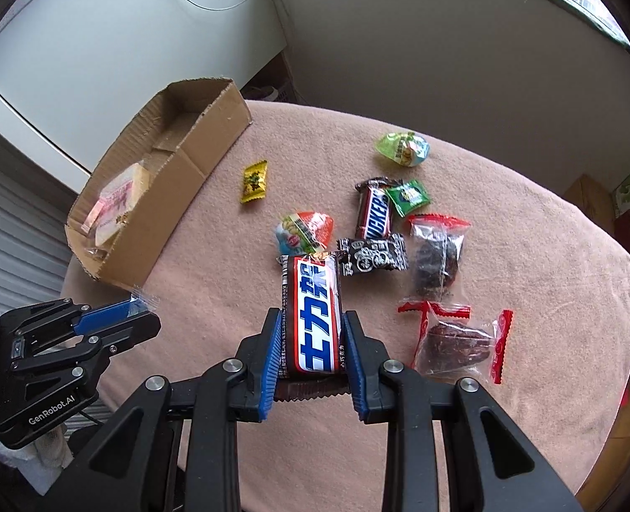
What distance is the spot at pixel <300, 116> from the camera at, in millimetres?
Somewhere near 265mm.
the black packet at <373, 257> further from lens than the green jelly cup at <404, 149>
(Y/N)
N.
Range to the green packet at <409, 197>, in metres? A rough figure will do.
About 0.19m.
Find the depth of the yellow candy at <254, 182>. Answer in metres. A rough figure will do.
About 0.23m from the camera.
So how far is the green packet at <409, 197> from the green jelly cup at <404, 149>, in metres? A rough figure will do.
roughly 0.05m
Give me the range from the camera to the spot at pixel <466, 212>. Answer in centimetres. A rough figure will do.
It's about 20cm away.
